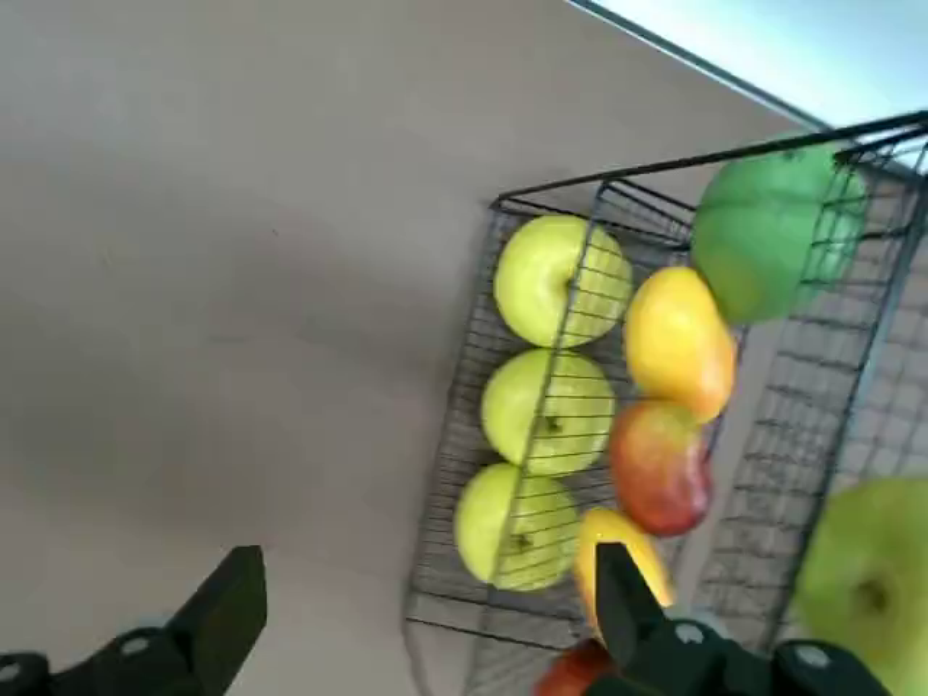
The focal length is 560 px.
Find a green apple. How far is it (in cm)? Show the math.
Location: (537, 547)
Edges: (496, 586), (535, 476)
Size in the image = sqrt((535 - 496)^2 + (586 - 476)^2) = 117 px
True size ≈ 10.2 cm
Distance = focal length * true size / size in the image = 560 * 10.2 / 117 = 48.8 cm
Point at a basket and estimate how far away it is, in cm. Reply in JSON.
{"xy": [809, 421], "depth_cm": 56.4}
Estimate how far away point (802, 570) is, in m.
0.174
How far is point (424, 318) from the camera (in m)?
0.542
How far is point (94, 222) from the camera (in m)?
0.518
